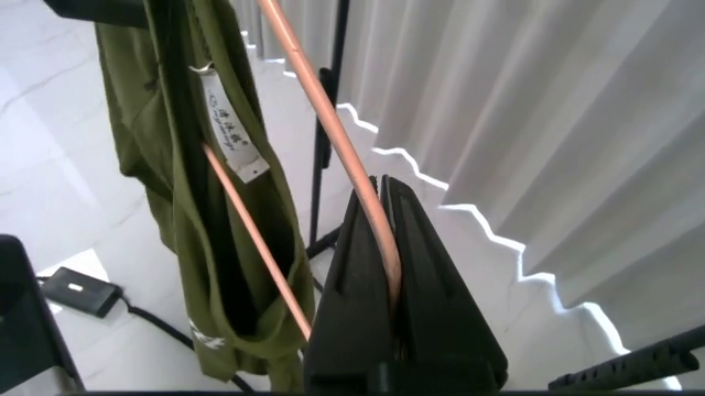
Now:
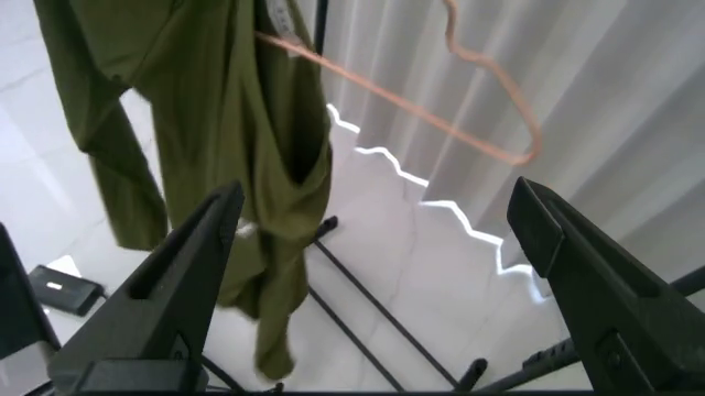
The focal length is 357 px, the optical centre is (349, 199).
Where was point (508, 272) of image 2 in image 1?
[529, 279]
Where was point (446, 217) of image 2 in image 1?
[466, 221]
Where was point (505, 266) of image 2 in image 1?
[526, 274]
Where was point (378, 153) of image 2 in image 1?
[396, 154]
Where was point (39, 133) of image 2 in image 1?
[62, 133]
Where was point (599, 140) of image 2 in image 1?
[633, 148]
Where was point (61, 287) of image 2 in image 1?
[82, 289]
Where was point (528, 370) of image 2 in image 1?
[555, 392]
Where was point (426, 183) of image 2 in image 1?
[446, 186]
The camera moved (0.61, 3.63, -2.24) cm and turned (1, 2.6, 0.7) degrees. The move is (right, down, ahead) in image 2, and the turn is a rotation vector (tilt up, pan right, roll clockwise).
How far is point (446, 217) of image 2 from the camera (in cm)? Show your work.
Match in image 1: (466, 221)
Lens distortion: small
Corrected for the turn = (466, 221) rotated by (-1, -2.6, -0.7) degrees = (449, 226)
Shift in y = 226 - 217 = 9 px, too small to triangulate
Depth by eye ≈ 152.4 cm
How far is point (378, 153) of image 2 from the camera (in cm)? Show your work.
Match in image 1: (396, 154)
Lens distortion: small
Corrected for the turn = (396, 154) rotated by (-1, -2.6, -0.7) degrees = (379, 160)
Shift in y = 160 - 153 = 7 px, too small to triangulate
Depth by eye ≈ 170.5 cm
